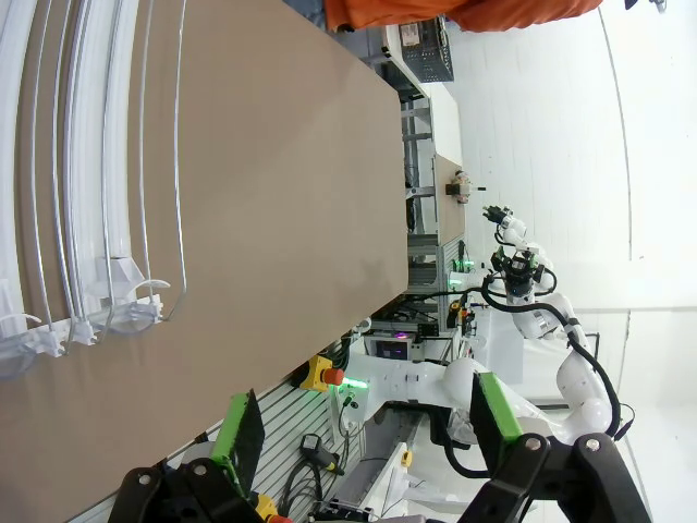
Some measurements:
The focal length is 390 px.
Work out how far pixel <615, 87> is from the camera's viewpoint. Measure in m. Around 3.332 m.
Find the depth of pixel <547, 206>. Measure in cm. The depth is 388.6 cm.
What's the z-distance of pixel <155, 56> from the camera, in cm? It's about 32.0 cm away.
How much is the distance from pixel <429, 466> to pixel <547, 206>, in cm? Just about 297.0 cm.
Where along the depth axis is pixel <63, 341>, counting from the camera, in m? 0.253 m from the camera.
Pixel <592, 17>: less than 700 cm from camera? yes
